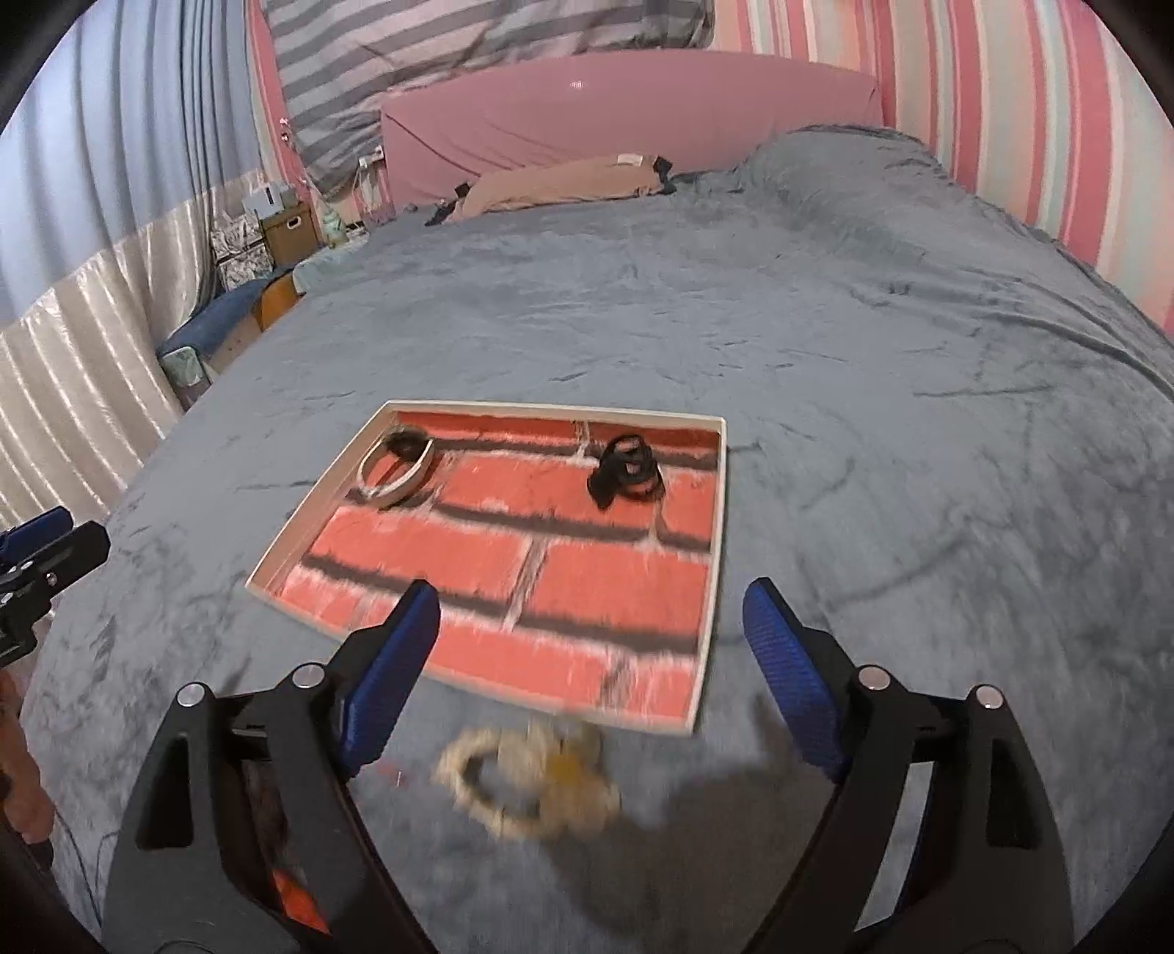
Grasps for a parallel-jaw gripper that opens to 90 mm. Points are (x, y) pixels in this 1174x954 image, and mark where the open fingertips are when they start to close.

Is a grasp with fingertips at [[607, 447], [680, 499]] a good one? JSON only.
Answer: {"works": true}

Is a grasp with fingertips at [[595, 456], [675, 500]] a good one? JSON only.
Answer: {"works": true}

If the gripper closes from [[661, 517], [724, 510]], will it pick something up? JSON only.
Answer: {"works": false, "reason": "off_balance"}

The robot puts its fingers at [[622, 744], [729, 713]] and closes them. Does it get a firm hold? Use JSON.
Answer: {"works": false, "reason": "finger_hits_object"}

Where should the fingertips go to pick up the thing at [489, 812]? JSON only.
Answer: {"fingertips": [[574, 683], [624, 768]]}

